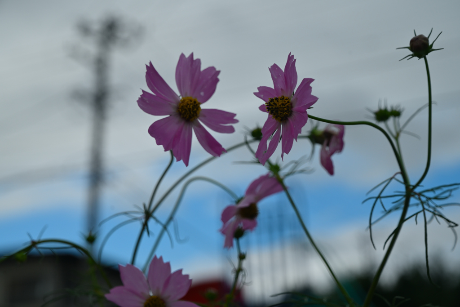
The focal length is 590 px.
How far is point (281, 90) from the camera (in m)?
0.339
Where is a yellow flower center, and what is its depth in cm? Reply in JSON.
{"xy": [280, 108], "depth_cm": 34.3}
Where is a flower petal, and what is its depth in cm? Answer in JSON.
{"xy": [265, 138], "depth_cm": 34.5}
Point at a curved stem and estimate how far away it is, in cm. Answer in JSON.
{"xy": [429, 125], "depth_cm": 34.0}
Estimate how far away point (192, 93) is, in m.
0.388
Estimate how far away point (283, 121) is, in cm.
34.7
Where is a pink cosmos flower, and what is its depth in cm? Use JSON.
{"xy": [185, 109], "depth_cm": 38.8}
